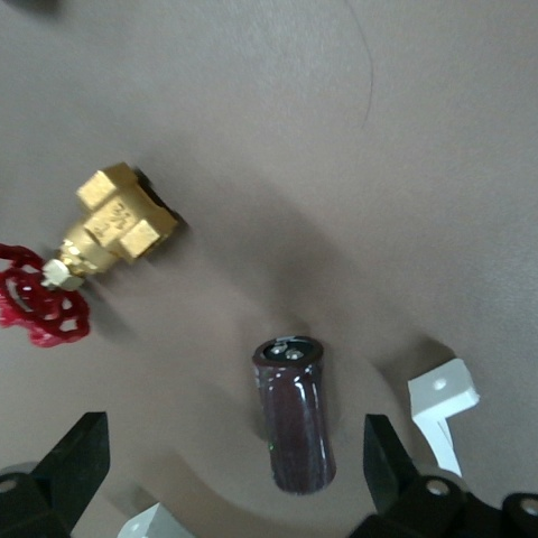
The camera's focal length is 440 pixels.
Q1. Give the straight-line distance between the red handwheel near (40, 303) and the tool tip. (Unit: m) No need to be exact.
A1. It's 0.09 m.

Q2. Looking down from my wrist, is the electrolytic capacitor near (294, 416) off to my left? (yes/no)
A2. No

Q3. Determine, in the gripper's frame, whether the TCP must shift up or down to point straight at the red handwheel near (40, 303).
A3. Move the gripper up.

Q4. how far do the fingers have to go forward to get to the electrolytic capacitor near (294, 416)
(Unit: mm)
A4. Still 12 mm.

